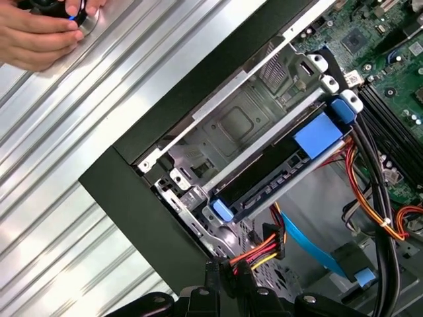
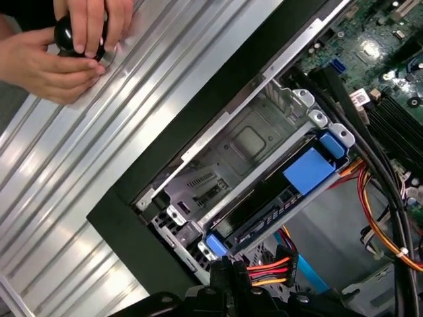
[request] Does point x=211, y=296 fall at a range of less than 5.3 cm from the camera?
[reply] no
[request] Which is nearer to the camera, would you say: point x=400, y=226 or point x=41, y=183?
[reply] point x=400, y=226
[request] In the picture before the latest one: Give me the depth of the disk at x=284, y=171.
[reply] The disk at x=284, y=171 sits about 18.4 cm away.
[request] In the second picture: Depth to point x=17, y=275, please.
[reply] 45.7 cm, roughly.
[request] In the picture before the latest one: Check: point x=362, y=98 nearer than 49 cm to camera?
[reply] yes
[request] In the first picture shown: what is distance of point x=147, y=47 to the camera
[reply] That's 33.8 cm.
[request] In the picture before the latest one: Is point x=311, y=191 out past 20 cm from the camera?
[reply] yes
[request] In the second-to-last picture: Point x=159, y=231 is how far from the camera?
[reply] 17.5 cm.
